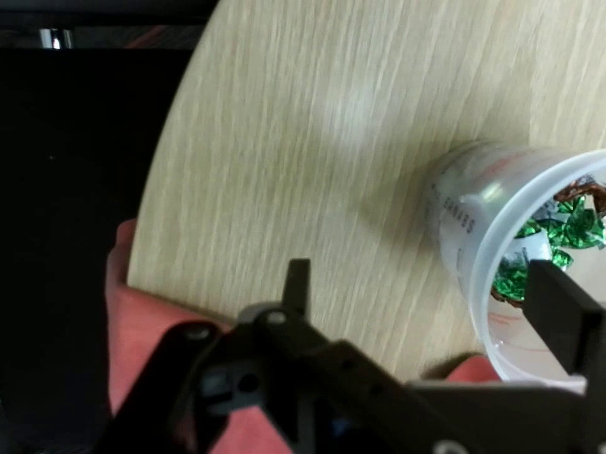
pixel (369,380) vs pixel (81,302) farther:
pixel (81,302)
depth reading for pixel (551,306) (millimeters):
139
closer to camera (pixel (22,373) vs pixel (449,327)):
pixel (449,327)
closest to lens, pixel (183,428) or pixel (428,302):
pixel (183,428)
distance pixel (428,302) to pixel (81,302) (millimeters):
415
pixel (369,380) → pixel (22,373) length (millimeters):
603
